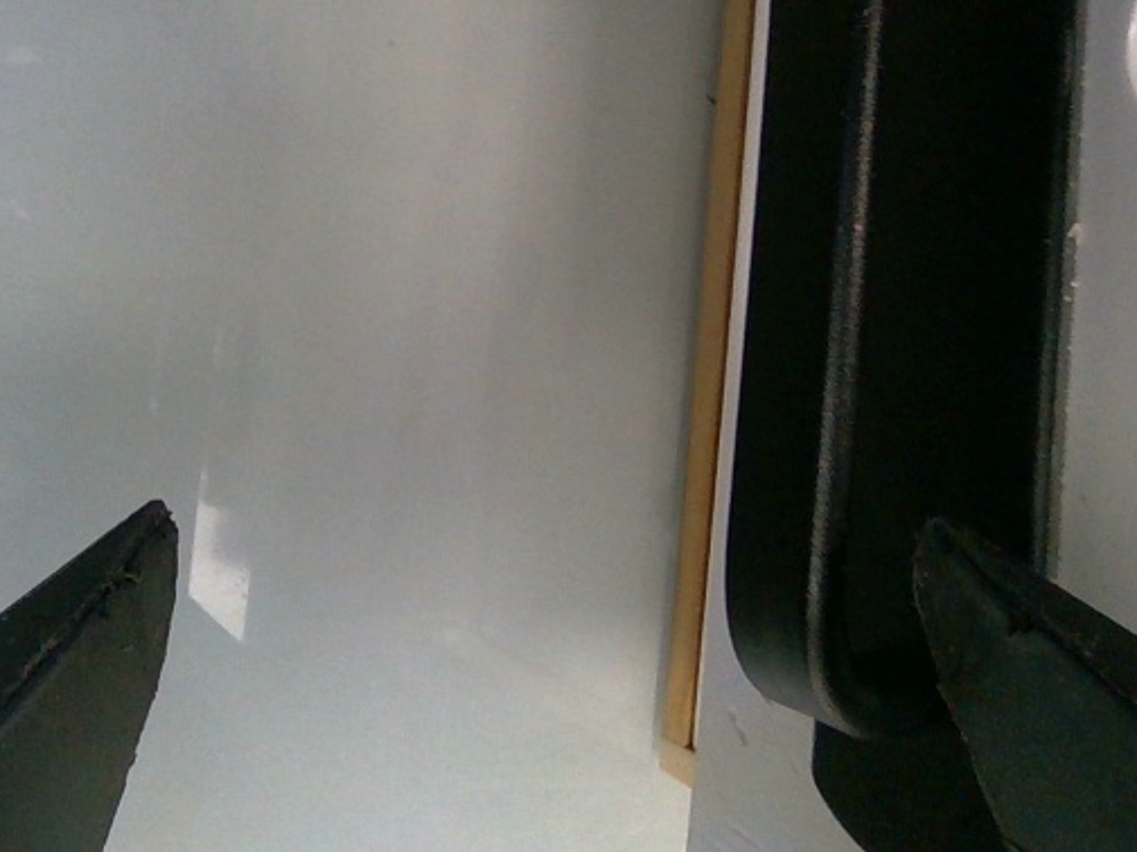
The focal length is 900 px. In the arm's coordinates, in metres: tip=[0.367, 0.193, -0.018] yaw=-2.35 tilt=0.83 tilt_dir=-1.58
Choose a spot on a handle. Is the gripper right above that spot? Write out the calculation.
Handle: pixel (880, 240)
Spot straight below the gripper: (123, 431)
Gap right in the image: about 0.032 m
Gap up in the image: about 0.036 m
Image right, in the arm's axes = (cos(yaw), sin(yaw)) = (cos(-2.35), sin(-2.35)) = (-0.703, -0.711)
Image up, in the arm's axes = (-sin(yaw), cos(yaw)) = (0.711, -0.703)
Move = gap right * image right + gap up * image up = 0.032 * (-0.703, -0.711) + 0.036 * (0.711, -0.703) = (0.003, -0.048) m
Target = tip + move = (0.367, 0.193) + (0.003, -0.048) = (0.370, 0.145) m
Distance to move = sqrt(0.003^2 + (-0.048)^2) = 0.048 m
Lined up (within 0.02 m)? 0.048 >= 0.02, so no
